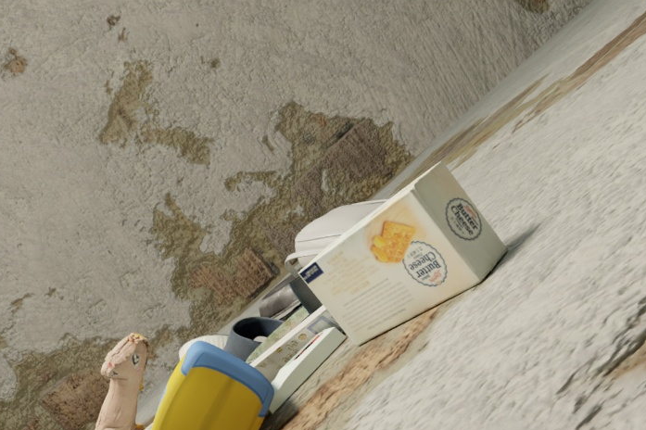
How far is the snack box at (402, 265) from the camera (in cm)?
83.5
